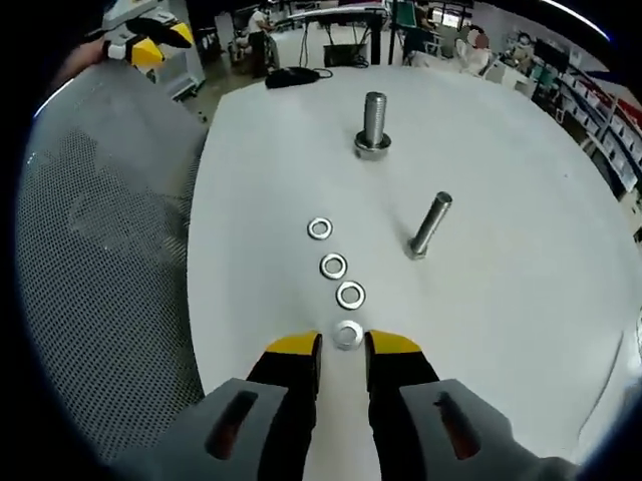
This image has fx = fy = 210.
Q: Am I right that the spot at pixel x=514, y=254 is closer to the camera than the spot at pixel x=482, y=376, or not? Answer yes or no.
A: No.
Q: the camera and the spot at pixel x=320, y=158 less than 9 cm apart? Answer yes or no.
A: No.
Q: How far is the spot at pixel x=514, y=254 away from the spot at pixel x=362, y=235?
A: ~14.7 cm.
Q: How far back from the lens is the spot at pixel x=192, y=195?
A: ~22.5 cm.
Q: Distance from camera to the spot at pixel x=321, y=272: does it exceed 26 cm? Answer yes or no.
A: No.
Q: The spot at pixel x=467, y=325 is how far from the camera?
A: ~11.9 cm.
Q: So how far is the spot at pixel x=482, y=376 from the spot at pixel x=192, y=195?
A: ~35.1 cm.
